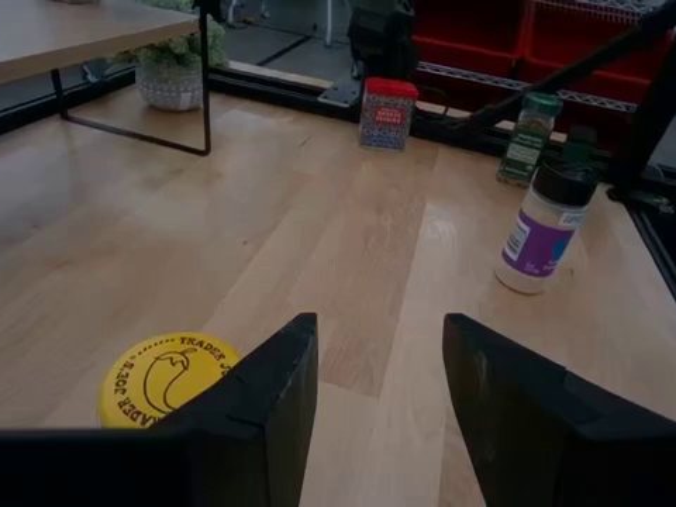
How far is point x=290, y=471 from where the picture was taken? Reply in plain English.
Point x=290, y=471 is at a depth of 3 inches.
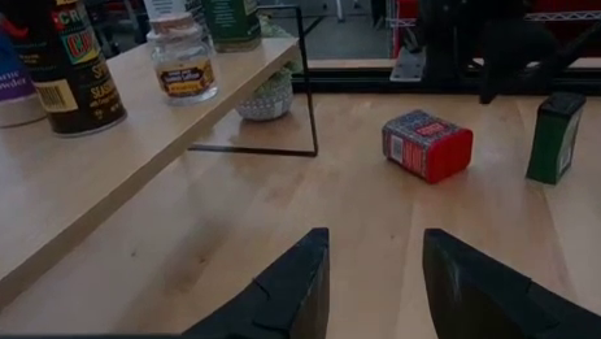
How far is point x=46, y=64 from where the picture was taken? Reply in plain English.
Point x=46, y=64 is at a depth of 11 inches.
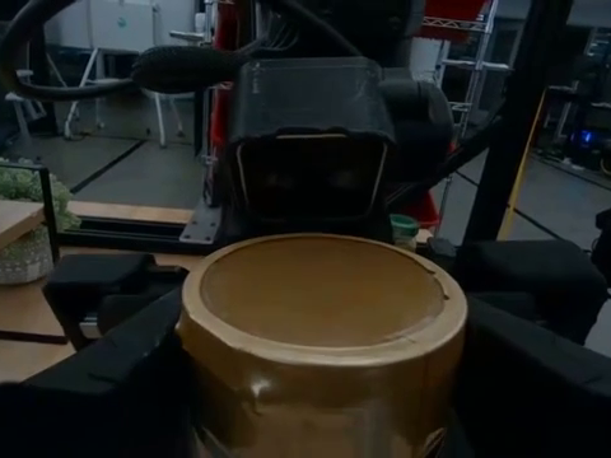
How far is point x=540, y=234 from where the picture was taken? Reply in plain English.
Point x=540, y=234 is at a depth of 120 inches.
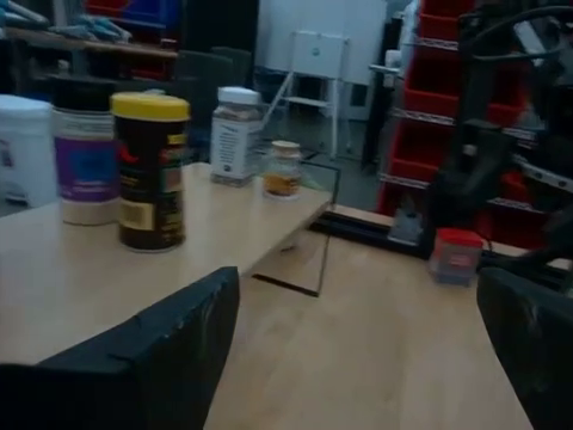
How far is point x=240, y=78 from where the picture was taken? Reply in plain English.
Point x=240, y=78 is at a depth of 141 inches.
